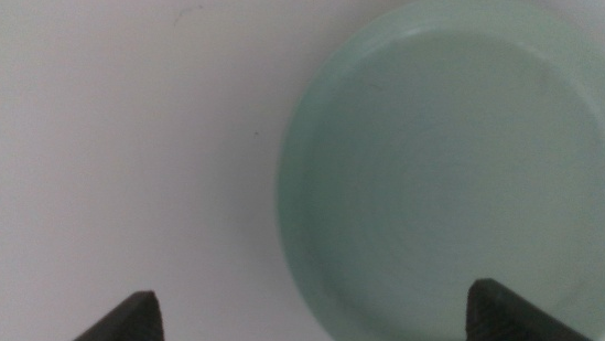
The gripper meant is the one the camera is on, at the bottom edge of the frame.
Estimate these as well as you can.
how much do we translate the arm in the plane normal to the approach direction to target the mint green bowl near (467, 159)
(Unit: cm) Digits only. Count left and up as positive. [-7.7, 0.2]
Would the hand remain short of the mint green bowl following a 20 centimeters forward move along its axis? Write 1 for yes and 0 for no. 0
